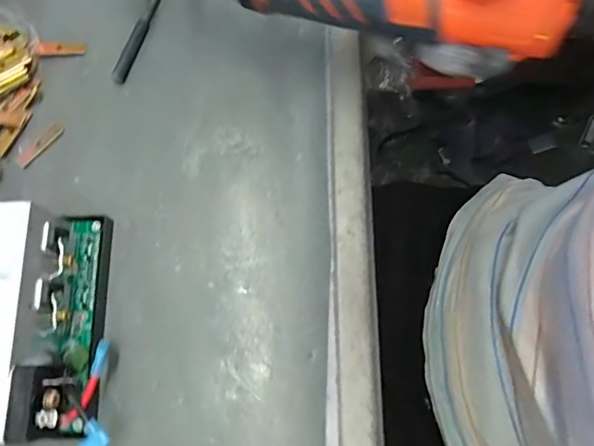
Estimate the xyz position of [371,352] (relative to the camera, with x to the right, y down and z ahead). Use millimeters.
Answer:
(45, 80, 296)

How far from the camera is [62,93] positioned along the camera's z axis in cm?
31.9

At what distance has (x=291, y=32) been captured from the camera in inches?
13.29

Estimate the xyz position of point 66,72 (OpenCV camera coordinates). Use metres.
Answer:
(-0.171, -0.111, 0.323)

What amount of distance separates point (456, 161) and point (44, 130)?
3.157 feet

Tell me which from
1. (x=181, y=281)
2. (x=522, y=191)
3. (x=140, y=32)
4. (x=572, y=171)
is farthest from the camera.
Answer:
(x=572, y=171)

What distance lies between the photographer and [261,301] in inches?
11.47

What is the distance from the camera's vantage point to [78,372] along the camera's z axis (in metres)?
0.268

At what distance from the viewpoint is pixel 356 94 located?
31.9 cm

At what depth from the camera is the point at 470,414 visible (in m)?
0.376

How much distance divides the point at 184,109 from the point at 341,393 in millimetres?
213

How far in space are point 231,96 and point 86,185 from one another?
11.8 centimetres

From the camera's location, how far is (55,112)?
1.033ft

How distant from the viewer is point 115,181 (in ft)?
1.006

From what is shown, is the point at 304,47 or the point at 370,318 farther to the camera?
the point at 304,47

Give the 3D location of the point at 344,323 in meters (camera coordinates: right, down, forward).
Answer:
(0.028, 0.062, 0.295)

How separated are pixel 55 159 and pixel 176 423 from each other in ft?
0.634

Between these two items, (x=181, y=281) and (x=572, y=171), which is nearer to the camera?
(x=181, y=281)

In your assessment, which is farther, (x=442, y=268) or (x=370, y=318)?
(x=442, y=268)

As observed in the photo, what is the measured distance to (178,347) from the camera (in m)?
0.284

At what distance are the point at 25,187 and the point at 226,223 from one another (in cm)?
14.2

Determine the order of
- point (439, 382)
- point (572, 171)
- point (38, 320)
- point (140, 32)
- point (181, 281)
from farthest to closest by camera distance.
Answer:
point (572, 171) > point (439, 382) > point (140, 32) > point (181, 281) > point (38, 320)

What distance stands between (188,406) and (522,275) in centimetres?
24.6
